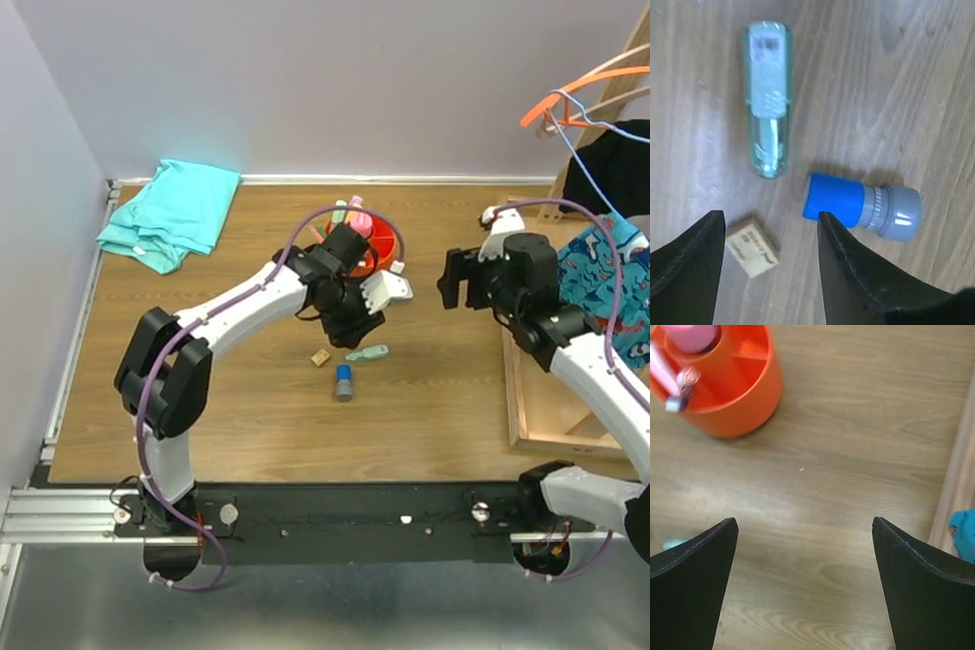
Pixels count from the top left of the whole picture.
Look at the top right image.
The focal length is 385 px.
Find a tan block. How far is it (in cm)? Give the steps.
Pixel: (751, 246)
Opposite edges: (735, 221), (767, 269)
Size in pixels = sqrt((767 - 735)^2 + (269 - 221)^2) = 58 px
True size ≈ 3.6 cm
Depth = focal length * true size / size in pixels = 385 * 3.6 / 58 = 23.9 cm
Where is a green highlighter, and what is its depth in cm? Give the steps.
Pixel: (767, 98)
Opposite edges: (766, 21), (766, 178)
Size in pixels = 178 - 21 = 157 px
True size ≈ 8.6 cm
Depth = focal length * true size / size in pixels = 385 * 8.6 / 157 = 21.1 cm
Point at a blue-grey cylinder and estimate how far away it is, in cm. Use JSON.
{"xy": [862, 207], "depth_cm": 21.3}
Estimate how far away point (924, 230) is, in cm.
25.1
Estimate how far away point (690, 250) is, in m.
0.101
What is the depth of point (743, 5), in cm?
20.3
